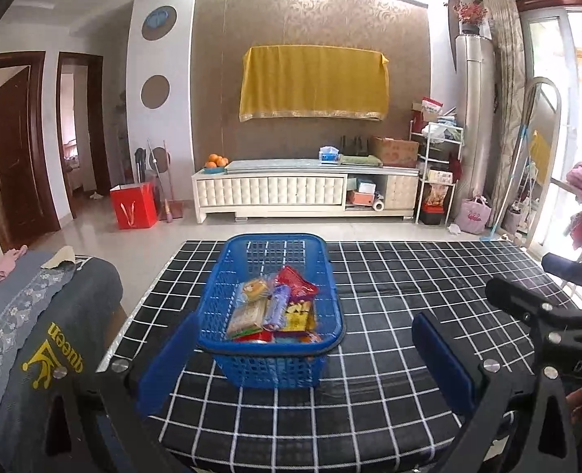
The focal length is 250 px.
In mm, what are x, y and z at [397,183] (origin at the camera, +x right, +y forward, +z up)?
(802, 1754, 408)

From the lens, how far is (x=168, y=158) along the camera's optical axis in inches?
76.32

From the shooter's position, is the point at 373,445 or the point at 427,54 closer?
the point at 373,445

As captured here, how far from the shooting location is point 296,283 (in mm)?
439

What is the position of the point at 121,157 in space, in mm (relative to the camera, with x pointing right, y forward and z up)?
(-2260, 2659, 1038)

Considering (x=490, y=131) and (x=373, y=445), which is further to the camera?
(x=490, y=131)

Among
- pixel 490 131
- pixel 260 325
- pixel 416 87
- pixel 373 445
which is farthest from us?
pixel 416 87

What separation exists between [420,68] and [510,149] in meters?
1.044

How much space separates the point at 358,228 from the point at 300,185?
1.707 feet

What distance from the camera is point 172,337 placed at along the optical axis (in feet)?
0.273

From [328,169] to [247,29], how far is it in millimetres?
1383

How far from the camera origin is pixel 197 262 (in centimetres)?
61.3

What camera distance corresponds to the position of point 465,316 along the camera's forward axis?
0.403 m

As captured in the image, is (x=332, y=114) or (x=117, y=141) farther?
(x=117, y=141)

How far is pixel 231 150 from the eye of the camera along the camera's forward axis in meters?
1.992

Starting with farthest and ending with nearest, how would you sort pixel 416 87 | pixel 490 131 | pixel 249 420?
pixel 416 87 > pixel 490 131 > pixel 249 420

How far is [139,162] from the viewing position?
1.823m

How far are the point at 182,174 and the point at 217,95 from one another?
750 mm

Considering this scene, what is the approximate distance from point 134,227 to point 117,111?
1.891 meters

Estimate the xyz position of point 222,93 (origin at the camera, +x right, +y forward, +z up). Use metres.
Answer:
(-0.576, 1.767, 1.165)

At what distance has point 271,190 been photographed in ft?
5.827

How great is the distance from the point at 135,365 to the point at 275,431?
27.7 centimetres

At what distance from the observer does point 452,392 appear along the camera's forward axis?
0.202ft
